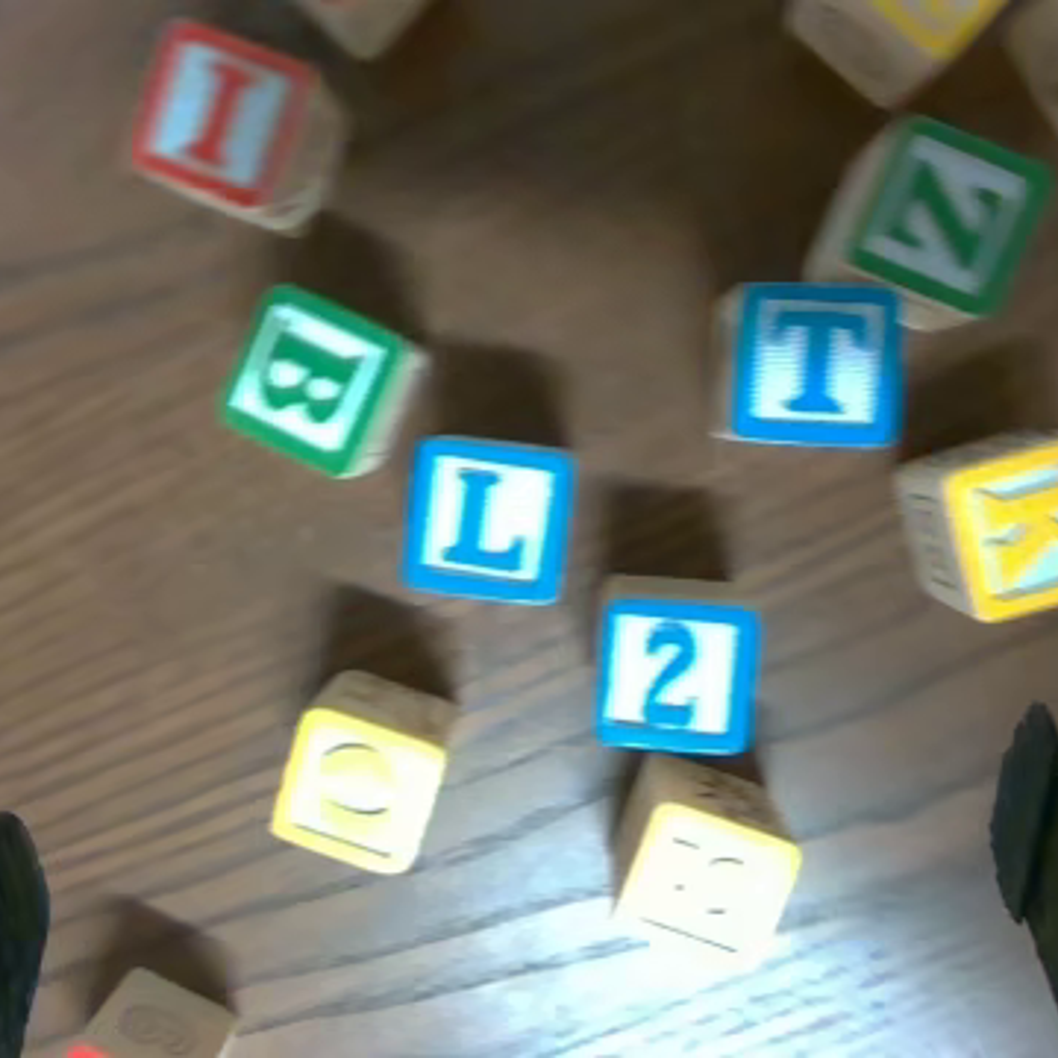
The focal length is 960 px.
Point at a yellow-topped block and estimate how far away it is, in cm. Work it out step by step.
Location: (362, 780)
Edges: (336, 856), (393, 686)
Size in pixels = √((393 − 336)² + (856 − 686)²) = 179 px
Real size ≈ 3.7 cm
Distance = focal length × real size / size in pixels = 960 × 3.7 / 179 = 19.8 cm
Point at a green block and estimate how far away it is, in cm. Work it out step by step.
Location: (321, 383)
Edges: (290, 455), (351, 312)
Size in pixels = √((351 − 290)² + (455 − 312)²) = 155 px
Real size ≈ 3.0 cm
Distance = focal length × real size / size in pixels = 960 × 3.0 / 155 = 18.6 cm
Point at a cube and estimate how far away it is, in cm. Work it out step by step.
Location: (936, 210)
Edges: (900, 291), (969, 135)
Size in pixels = √((969 − 900)² + (291 − 135)²) = 171 px
Real size ≈ 3.1 cm
Distance = focal length × real size / size in pixels = 960 × 3.1 / 171 = 17.4 cm
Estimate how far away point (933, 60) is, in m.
0.18
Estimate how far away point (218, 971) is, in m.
0.23
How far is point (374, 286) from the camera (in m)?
0.21
